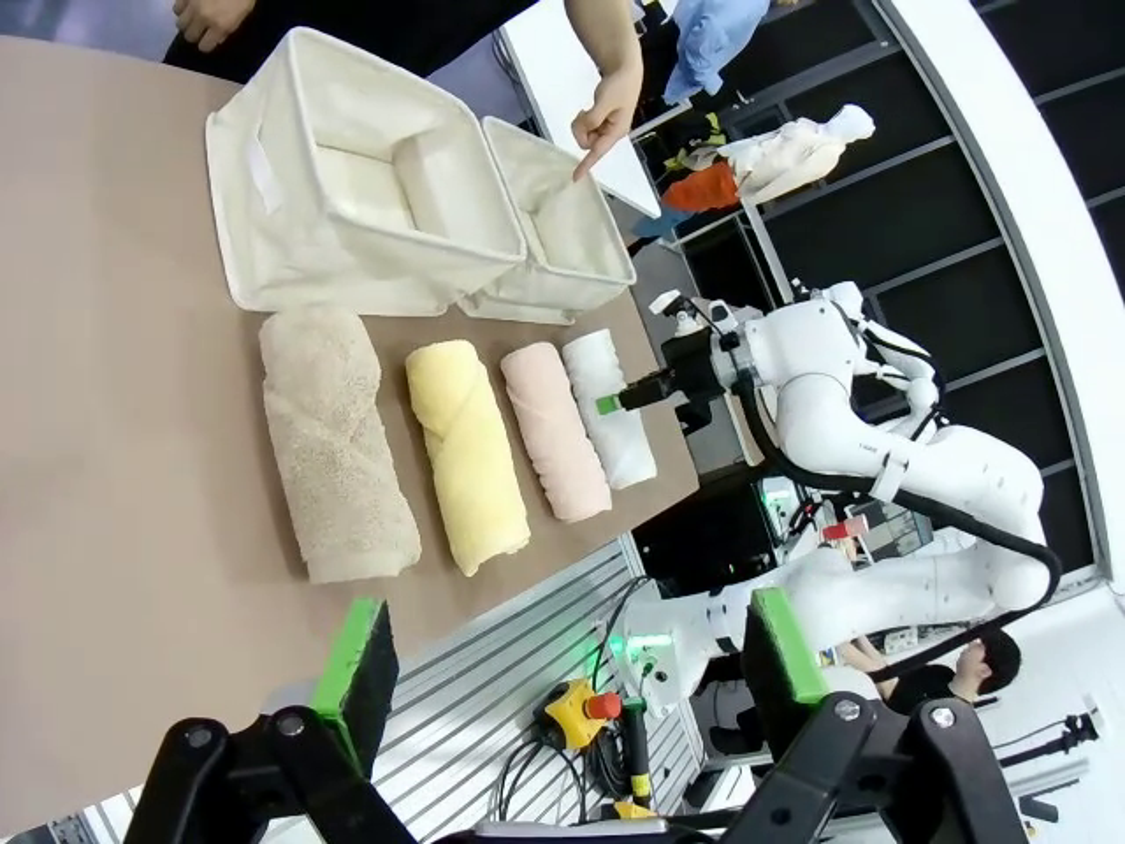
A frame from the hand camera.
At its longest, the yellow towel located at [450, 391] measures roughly 20.5 cm.
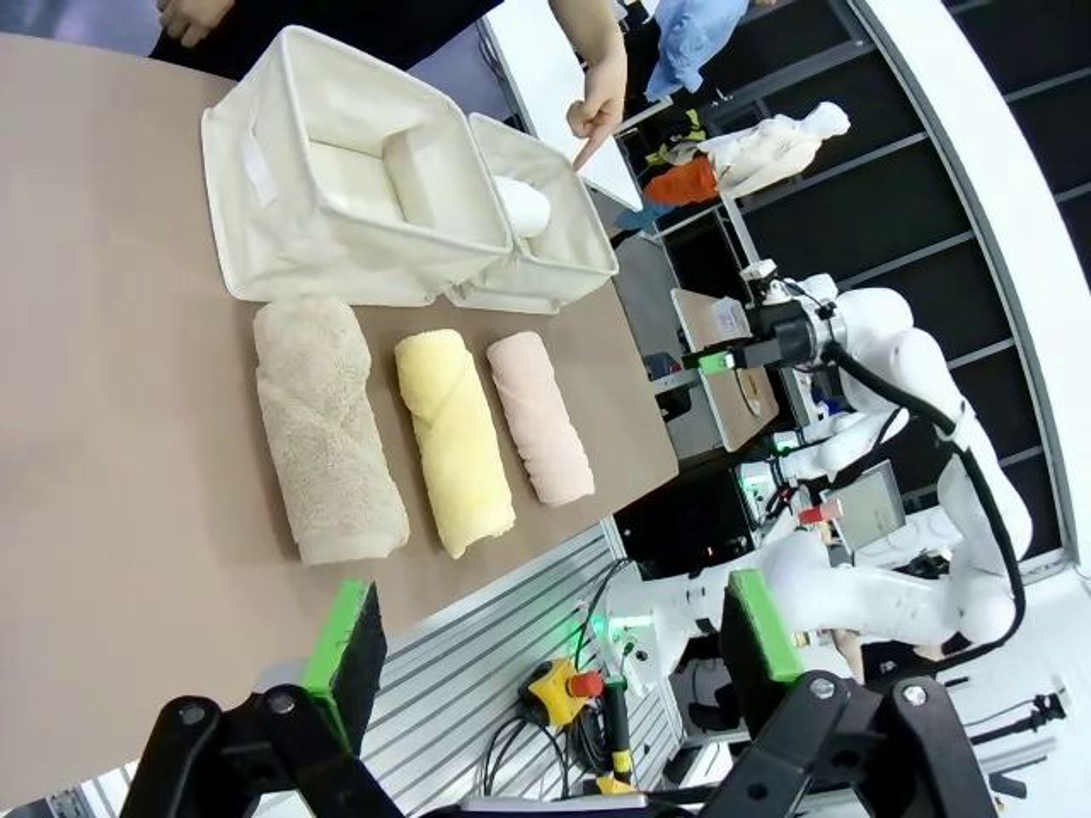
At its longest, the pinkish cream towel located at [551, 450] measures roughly 21.2 cm.
